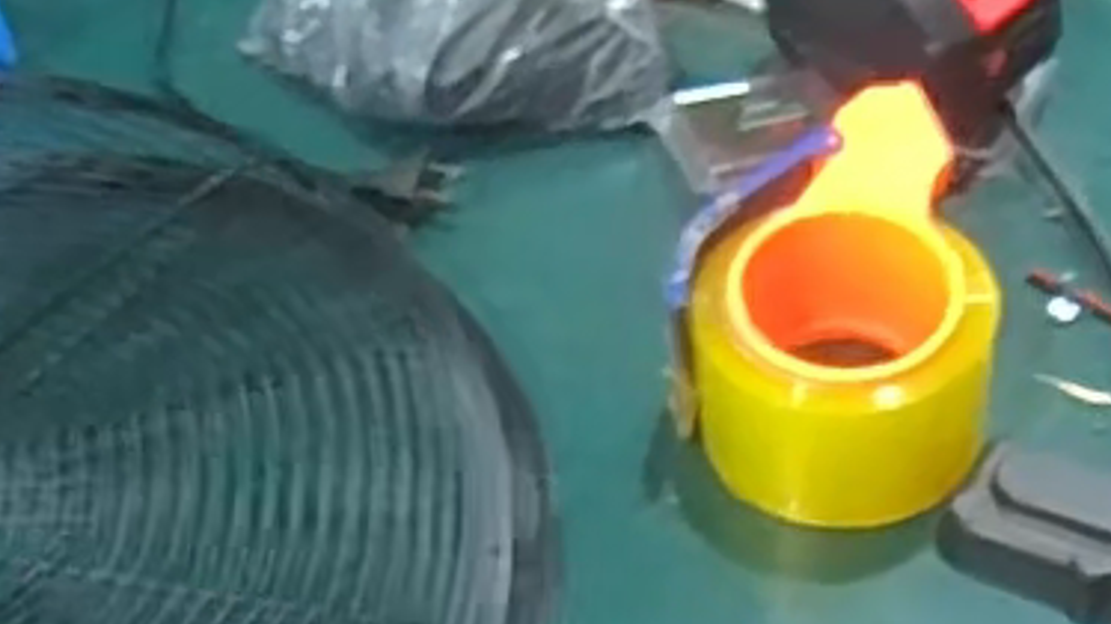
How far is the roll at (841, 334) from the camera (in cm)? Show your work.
Opposite edges: (869, 86), (869, 533)
Actual size ≈ 16.1 cm
Size in the image = 533 − 86 = 447 px
Focal length ≈ 1670 px
Distance from the camera = focal length × actual size ÷ size in the image = 1670 × 16.1 ÷ 447 = 60.1 cm
